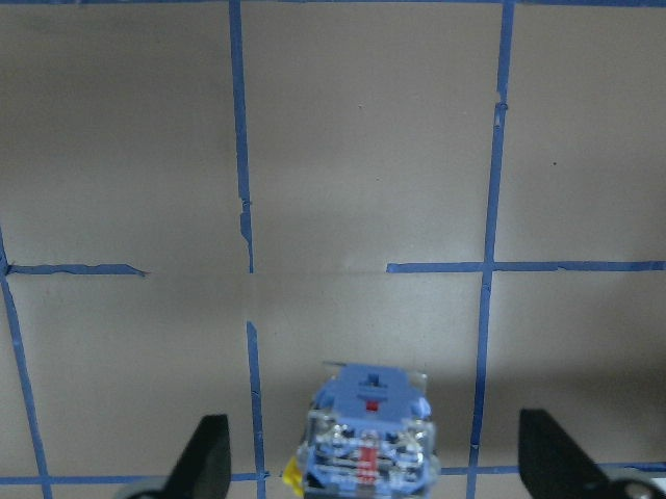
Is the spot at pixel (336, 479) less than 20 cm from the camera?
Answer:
Yes
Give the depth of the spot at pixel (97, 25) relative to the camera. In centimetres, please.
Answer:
Looks like 41.6 cm.
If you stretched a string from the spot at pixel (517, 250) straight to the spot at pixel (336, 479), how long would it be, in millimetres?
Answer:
385 mm or so.
